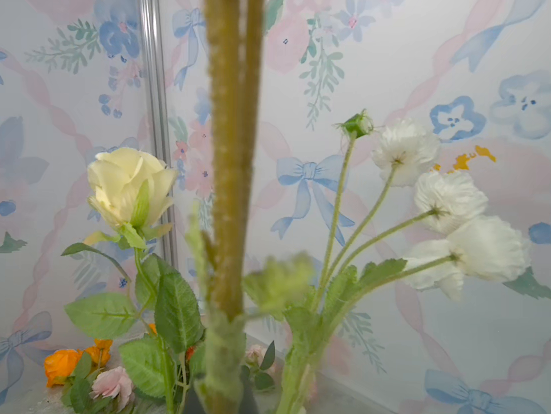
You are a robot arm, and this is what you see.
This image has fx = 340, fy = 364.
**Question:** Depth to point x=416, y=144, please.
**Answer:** 0.333 metres

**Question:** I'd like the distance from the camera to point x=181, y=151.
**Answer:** 0.803 metres

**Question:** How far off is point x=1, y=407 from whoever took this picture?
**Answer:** 0.542 metres

